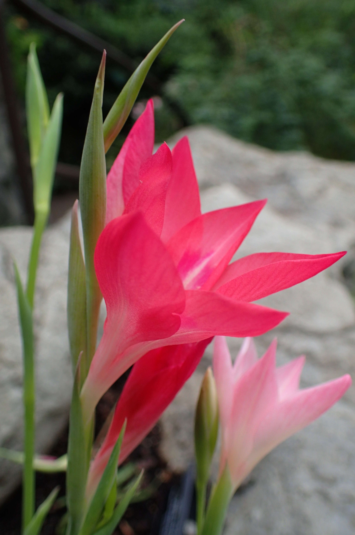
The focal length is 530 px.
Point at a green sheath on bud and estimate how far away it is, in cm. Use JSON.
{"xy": [205, 426], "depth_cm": 17.4}
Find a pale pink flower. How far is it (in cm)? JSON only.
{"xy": [263, 403], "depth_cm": 16.6}
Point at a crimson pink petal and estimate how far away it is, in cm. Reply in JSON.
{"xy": [132, 297], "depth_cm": 11.5}
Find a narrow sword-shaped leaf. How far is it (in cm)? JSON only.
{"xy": [92, 208], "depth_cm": 13.1}
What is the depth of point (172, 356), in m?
0.143
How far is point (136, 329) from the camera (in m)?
0.121
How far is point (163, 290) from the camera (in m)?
0.111
